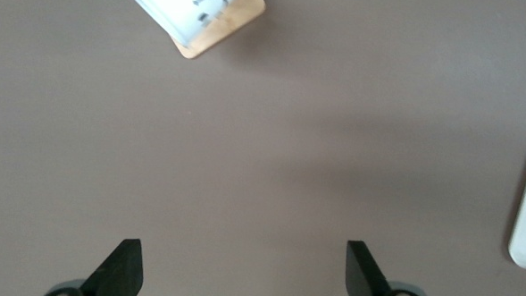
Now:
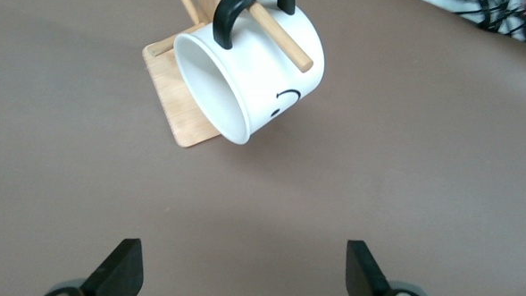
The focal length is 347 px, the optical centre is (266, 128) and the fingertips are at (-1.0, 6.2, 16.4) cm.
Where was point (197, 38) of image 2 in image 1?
out of view
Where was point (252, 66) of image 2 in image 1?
out of view
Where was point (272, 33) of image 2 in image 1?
out of view
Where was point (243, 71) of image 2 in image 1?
out of view
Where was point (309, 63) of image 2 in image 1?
out of view
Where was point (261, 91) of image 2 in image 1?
[177, 3]
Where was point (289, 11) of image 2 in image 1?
out of view
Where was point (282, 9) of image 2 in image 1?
out of view
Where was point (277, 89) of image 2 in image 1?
out of view
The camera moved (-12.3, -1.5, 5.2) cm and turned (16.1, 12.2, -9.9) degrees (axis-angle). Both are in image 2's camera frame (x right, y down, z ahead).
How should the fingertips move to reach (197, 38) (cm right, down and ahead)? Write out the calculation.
In image 1: out of view, so can't triangulate
Depth ≈ 23.6 cm
Right of the camera = (x − centre x) × depth / focal length = (197 − 266) × 23.6 / 347 = -4.7 cm
Down from the camera = (y − centre y) × depth / focal length = (38 − 128) × 23.6 / 347 = -6.1 cm
Offset = (right, down, depth) − fingertips = (-4.7, -6.1, 23.6) − (-1.0, 6.2, 16.4) = (-3.7, -12.3, 7.2) cm
Is that point where the fingertips would close? no
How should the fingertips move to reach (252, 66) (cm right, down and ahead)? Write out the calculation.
In image 1: out of view, so can't triangulate
Depth ≈ 23.7 cm
Right of the camera = (x − centre x) × depth / focal length = (252 − 266) × 23.7 / 347 = -1.0 cm
Down from the camera = (y − centre y) × depth / focal length = (66 − 128) × 23.7 / 347 = -4.2 cm
Offset = (right, down, depth) − fingertips = (-1.0, -4.2, 23.7) − (-1.0, 6.2, 16.4) = (0.0, -10.4, 7.3) cm
Is that point where the fingertips would close? no
